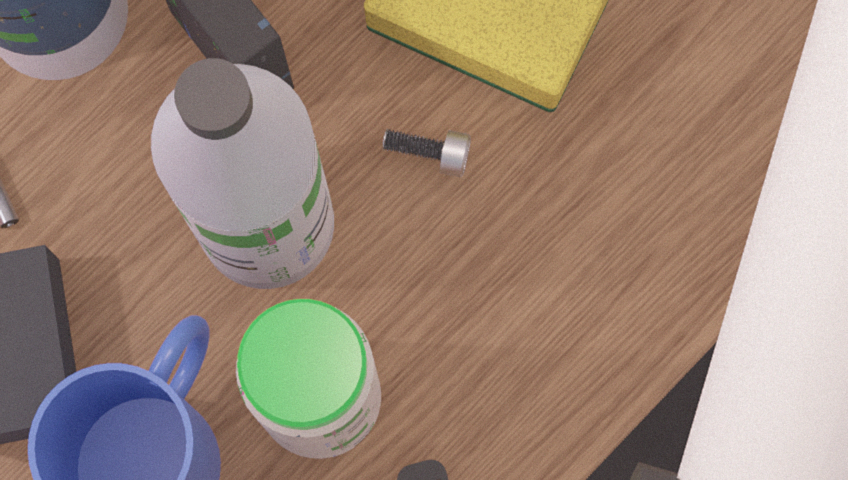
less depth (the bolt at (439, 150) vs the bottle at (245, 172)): the bottle
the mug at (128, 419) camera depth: 88.4 centimeters
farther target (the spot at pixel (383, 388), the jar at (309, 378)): the spot at pixel (383, 388)
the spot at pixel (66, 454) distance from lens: 85.1 centimeters
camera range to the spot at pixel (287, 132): 74.2 centimeters
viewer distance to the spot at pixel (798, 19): 93.1 centimeters
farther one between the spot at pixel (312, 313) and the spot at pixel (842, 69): the spot at pixel (312, 313)
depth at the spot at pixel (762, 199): 48.6 centimeters
